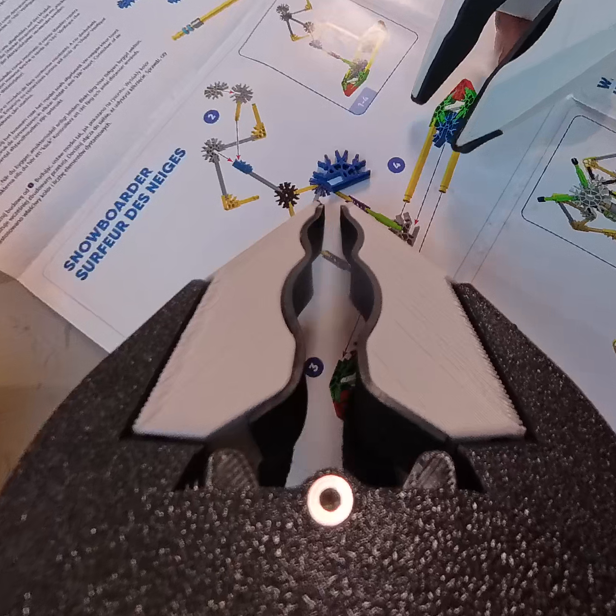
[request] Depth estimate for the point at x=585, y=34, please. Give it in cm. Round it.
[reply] Looks like 9 cm.
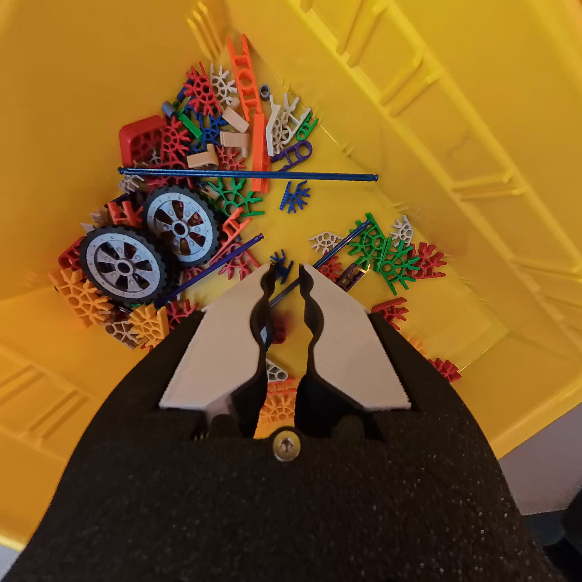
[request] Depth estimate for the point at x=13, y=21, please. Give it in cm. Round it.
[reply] Looks like 7 cm.
